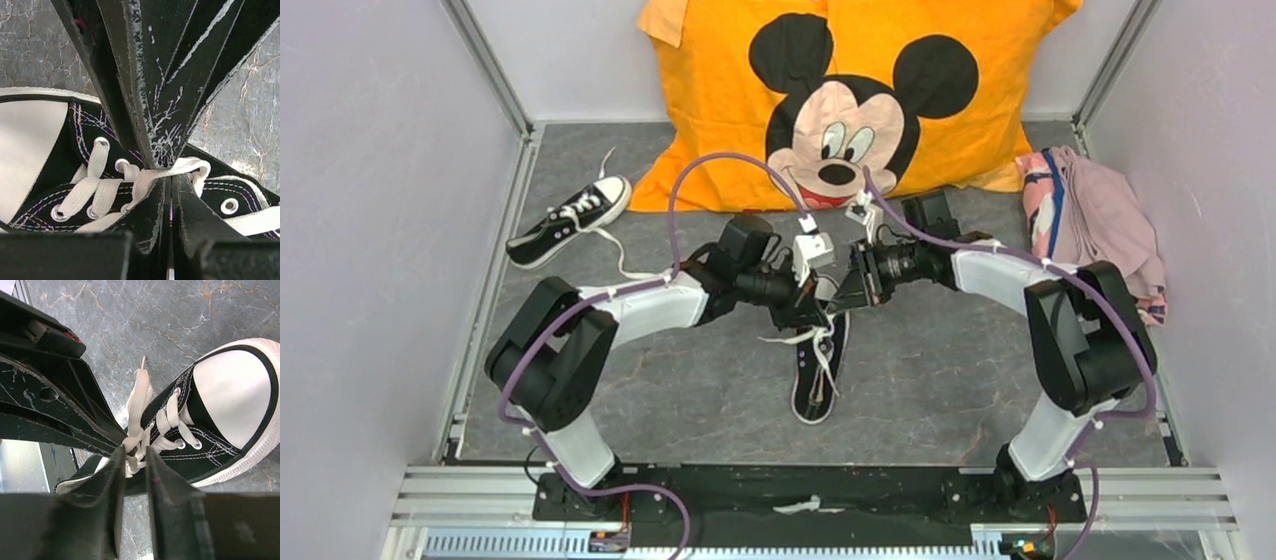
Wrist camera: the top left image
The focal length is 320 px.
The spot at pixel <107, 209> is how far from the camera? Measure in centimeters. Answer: 16.1 centimeters, roughly.
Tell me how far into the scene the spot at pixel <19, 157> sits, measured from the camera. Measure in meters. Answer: I'd say 0.164 meters.
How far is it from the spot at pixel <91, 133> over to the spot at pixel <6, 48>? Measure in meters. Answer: approx 0.086 meters
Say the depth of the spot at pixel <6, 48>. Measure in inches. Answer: 8.3 inches, roughly.
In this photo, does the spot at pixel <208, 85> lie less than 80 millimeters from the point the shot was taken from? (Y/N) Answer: N.
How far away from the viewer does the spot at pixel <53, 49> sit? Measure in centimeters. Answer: About 21.8 centimeters.
